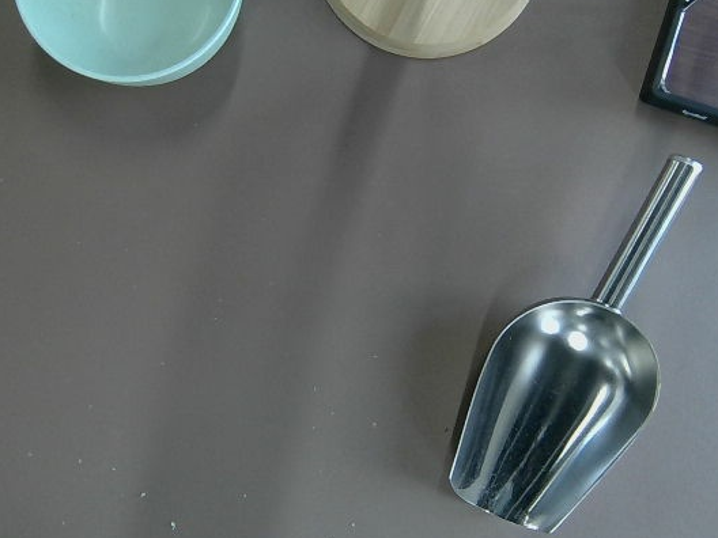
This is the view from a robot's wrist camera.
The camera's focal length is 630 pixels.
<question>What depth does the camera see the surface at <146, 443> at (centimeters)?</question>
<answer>40.0</answer>
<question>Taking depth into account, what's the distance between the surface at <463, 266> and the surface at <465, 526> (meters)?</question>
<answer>0.162</answer>
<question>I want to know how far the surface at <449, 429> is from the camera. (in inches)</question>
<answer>15.8</answer>
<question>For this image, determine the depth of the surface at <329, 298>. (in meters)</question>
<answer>0.403</answer>
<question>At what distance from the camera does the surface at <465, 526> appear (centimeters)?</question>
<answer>39.9</answer>
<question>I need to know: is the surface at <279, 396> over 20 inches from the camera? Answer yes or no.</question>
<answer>No.</answer>
